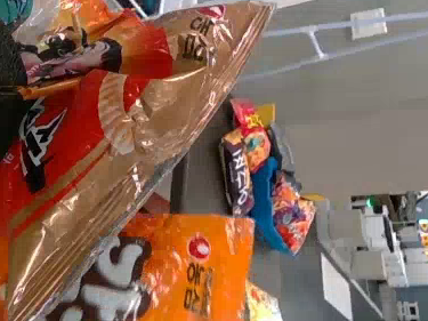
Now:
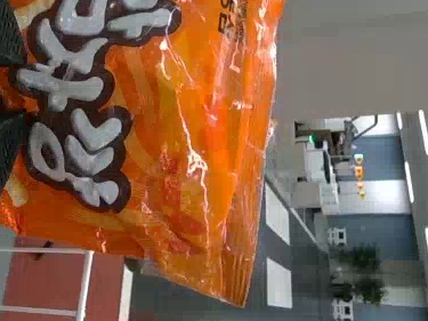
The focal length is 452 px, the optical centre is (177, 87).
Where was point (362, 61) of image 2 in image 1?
[404, 139]
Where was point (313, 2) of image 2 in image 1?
[347, 84]
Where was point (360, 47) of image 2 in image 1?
[399, 127]
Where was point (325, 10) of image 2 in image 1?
[360, 92]
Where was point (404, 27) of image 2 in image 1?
out of view
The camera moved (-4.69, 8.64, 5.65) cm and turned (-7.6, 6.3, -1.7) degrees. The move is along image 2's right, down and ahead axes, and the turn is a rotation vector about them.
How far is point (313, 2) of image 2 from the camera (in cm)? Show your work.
Match in image 1: (347, 84)
Lens distortion: small
With the camera's turn undone = (347, 84) rotated by (7.6, -6.3, 1.7) degrees = (294, 29)
Shift in y = 29 − 2 = 27 px
Pixels from centre = 29 − 87 = -58 px
Depth = (focal length × move down − pixels from centre × move ahead) / shift = (452 × 8.64 − (-58) × 5.65) / 27 = (3905.28 − (-327.7)) / 27 = 4232.98 / 27 = 156.8 cm
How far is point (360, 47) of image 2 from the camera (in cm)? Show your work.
Match in image 1: (399, 127)
Lens distortion: small
With the camera's turn undone = (399, 127) rotated by (7.6, -6.3, 1.7) degrees = (339, 72)
Shift in y = 72 − 47 = 25 px
Pixels from centre = 72 − 87 = -15 px
Depth = (focal length × move down − pixels from centre × move ahead) / shift = (452 × 8.64 − (-15) × 5.65) / 25 = (3905.28 − (-84.75)) / 25 = 3990.03 / 25 = 159.6 cm
